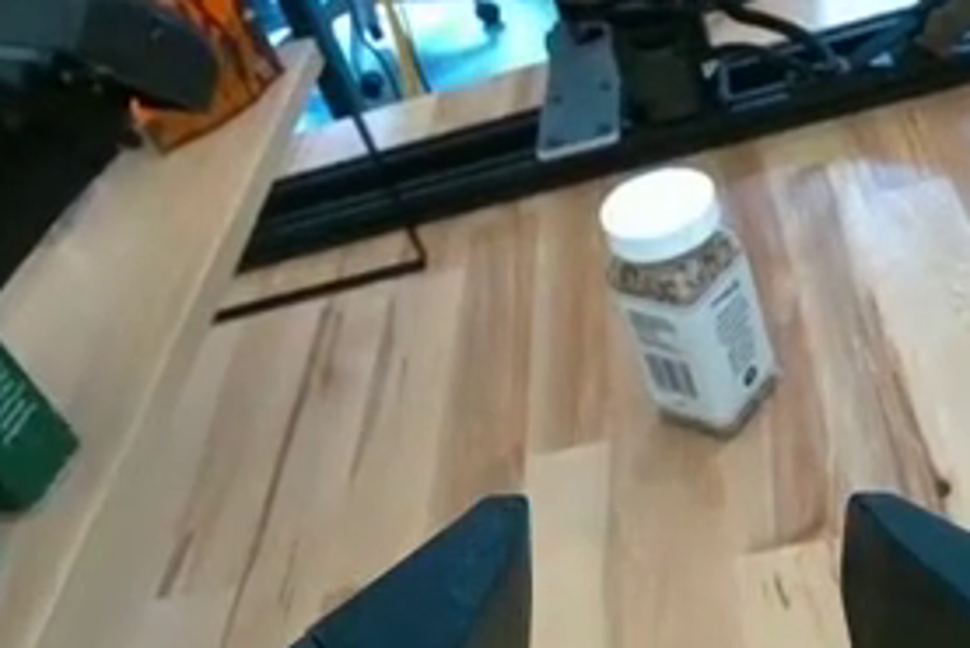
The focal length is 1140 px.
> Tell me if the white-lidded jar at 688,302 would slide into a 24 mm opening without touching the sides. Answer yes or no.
No.
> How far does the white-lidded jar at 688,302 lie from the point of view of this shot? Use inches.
17.1
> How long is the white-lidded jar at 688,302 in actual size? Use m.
0.112
